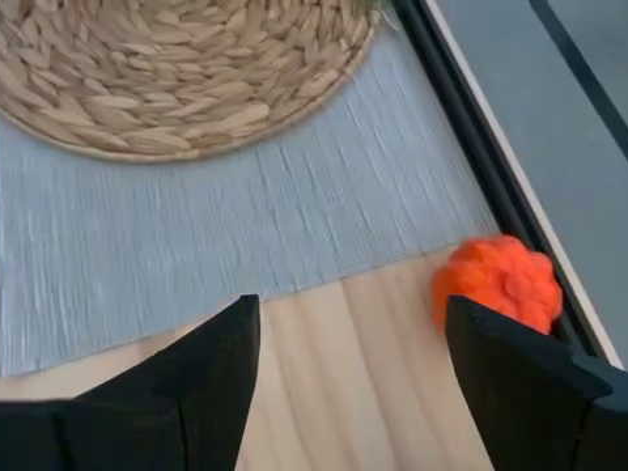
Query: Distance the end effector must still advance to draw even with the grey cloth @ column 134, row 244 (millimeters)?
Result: 190
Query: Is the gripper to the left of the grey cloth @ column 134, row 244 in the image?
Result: No
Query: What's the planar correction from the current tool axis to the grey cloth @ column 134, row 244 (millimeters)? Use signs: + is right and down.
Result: [-145, 56]
